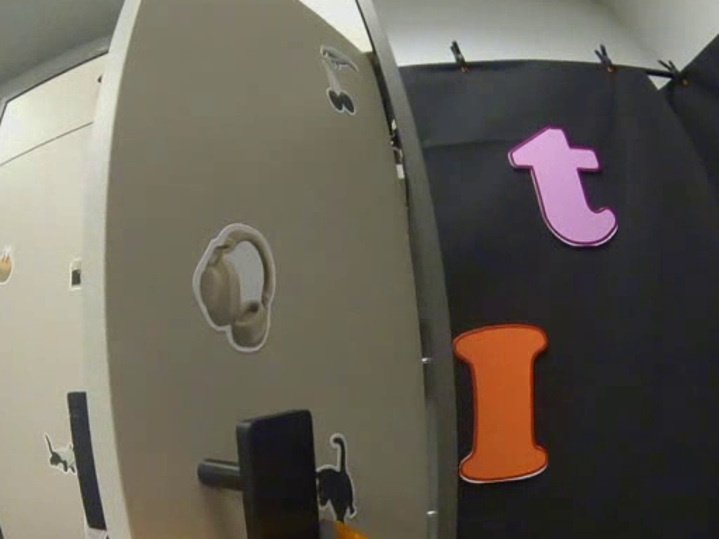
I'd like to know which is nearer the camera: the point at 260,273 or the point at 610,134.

The point at 260,273

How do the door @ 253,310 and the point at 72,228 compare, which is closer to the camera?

The door @ 253,310

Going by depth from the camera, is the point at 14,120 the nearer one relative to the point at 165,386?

No

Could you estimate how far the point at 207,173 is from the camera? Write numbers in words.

Sixteen centimetres

